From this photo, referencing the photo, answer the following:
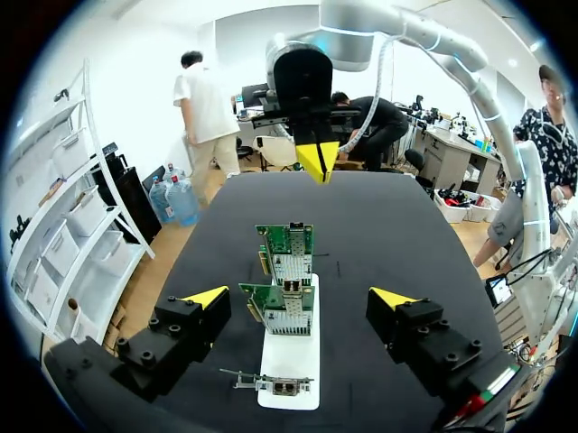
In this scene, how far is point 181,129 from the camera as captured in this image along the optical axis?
7.027 feet

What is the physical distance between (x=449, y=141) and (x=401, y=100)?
1.373 m

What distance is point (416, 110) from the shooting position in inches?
65.90

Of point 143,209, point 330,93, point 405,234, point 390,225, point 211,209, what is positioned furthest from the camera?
point 143,209

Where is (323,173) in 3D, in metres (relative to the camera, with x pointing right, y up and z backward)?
(0.025, 0.045, -0.178)

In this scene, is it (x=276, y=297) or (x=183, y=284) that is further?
(x=183, y=284)

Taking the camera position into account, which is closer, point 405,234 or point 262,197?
point 405,234

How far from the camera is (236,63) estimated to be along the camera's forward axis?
2080 millimetres

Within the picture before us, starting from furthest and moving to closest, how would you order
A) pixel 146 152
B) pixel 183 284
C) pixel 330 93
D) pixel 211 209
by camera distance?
pixel 146 152
pixel 211 209
pixel 183 284
pixel 330 93

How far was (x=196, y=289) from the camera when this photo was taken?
1.009ft

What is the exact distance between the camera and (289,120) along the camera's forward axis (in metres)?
0.203

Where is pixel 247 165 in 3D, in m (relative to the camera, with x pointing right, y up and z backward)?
(-0.709, 0.783, -2.558)

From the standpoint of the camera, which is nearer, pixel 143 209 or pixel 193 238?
pixel 193 238

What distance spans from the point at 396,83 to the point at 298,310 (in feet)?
10.477

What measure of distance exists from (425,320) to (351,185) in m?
0.538

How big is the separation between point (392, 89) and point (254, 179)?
2.814m

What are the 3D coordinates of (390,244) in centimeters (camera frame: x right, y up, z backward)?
(20.2, -5.1, -37.7)

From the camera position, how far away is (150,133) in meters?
1.589

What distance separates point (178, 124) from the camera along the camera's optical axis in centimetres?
205.4

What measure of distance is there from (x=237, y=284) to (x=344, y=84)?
9.549 feet

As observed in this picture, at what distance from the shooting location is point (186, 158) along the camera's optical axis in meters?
2.397

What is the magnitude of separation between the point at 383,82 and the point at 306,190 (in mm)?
2768

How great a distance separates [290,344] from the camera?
0.231 metres
